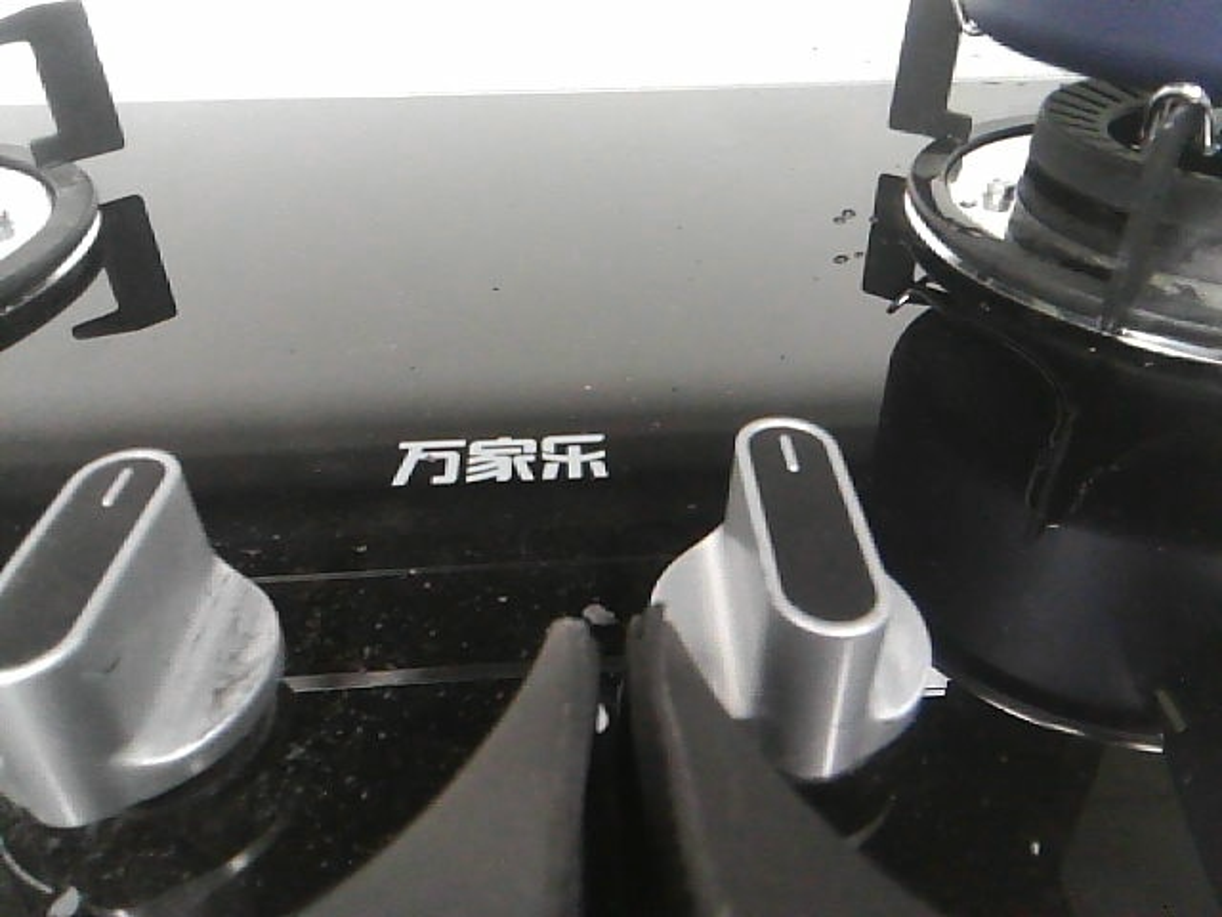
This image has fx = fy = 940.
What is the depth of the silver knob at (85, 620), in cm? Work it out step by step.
True size: about 4.3 cm
Endpoints: (29, 536), (189, 776)
Apparent size = sqrt((189 - 29)^2 + (776 - 536)^2) = 288 px
Depth = focal length * true size / apparent size = 940 * 4.3 / 288 = 14.0 cm
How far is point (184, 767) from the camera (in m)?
0.143
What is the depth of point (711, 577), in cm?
14.8
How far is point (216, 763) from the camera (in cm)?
14.9
